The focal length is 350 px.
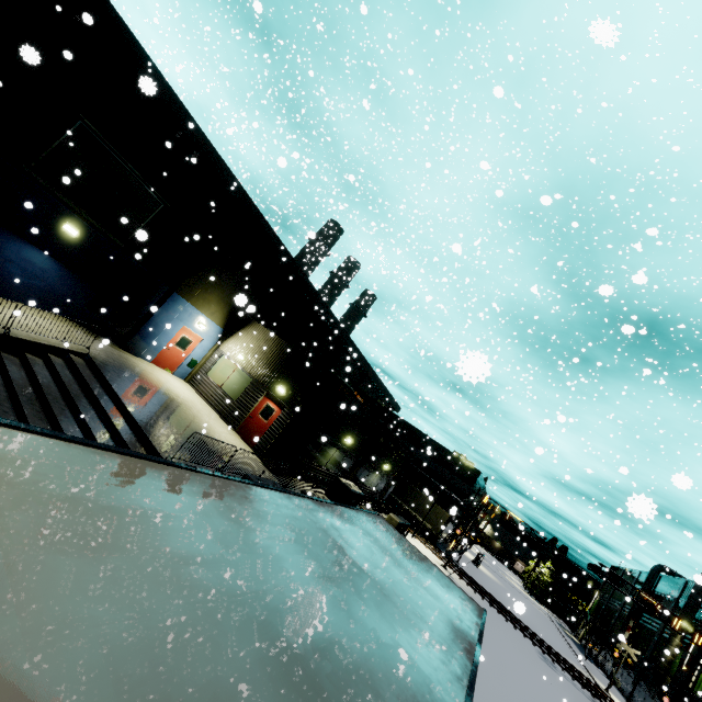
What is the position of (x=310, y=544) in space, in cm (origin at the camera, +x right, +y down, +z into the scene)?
(-40, 195, 354)

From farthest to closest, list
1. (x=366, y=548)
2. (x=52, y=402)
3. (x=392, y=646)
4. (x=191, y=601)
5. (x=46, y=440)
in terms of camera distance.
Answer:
(x=52, y=402) → (x=366, y=548) → (x=392, y=646) → (x=46, y=440) → (x=191, y=601)

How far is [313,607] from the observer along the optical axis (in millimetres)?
2502

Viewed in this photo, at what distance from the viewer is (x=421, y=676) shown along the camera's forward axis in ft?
8.86

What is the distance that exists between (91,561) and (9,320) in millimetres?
12914

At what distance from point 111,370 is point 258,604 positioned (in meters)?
13.1

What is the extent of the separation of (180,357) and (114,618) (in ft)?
63.3

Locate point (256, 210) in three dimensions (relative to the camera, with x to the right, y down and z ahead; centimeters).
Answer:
(-468, -696, 1733)

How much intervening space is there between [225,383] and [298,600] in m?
17.5

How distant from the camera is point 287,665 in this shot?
5.97 ft

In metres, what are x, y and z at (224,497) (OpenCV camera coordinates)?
(-1.12, 1.30, 3.11)

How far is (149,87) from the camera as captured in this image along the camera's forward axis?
10.1 ft

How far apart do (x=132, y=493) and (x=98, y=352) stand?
1375cm

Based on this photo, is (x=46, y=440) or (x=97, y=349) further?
(x=97, y=349)

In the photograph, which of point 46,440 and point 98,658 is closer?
point 98,658

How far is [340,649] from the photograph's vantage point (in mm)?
2268

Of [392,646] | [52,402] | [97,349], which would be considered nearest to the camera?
[392,646]

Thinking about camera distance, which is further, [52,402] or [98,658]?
[52,402]

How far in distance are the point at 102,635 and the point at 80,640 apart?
82 millimetres

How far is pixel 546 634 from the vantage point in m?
44.0

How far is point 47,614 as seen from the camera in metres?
1.23

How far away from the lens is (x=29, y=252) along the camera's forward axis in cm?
1270

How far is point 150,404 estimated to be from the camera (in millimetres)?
12172
